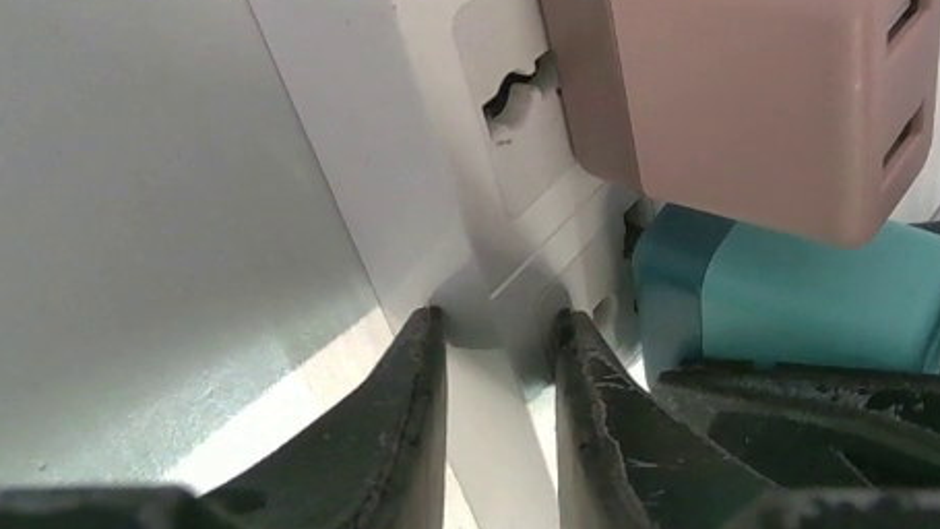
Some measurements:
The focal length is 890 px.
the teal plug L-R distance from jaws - 4 centimeters to the right
